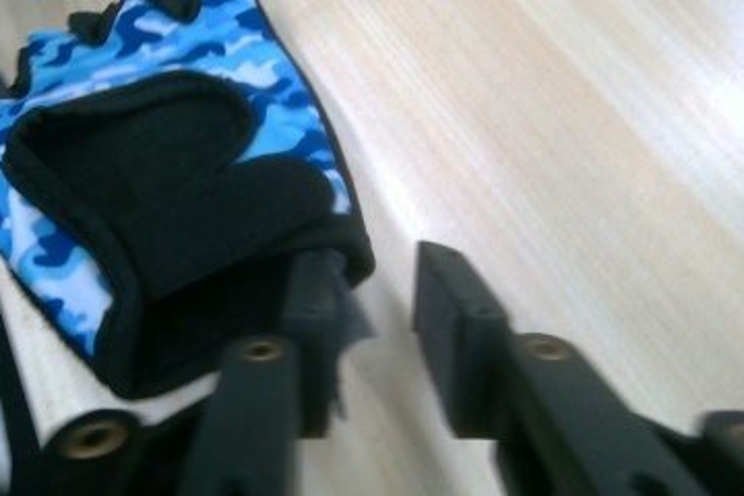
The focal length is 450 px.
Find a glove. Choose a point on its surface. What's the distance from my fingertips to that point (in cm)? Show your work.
Where the fingertips would meet: at (369, 274), depth ≈ 11.2 cm
Glove: at (156, 176), depth ≈ 11.4 cm
Ahead = object depth − fingertip depth = 11.4 − 11.2 = 0.2 cm
Right of the fingertips ≈ -5.4 cm
Down from the fingertips ≈ -2.5 cm
Distance = √(ahead² + right² + down²) = √(0.2² + (-5.4)² + (-2.5)²) = 6.0 cm
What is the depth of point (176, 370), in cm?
9.3
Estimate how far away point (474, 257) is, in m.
0.128
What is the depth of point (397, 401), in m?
0.115
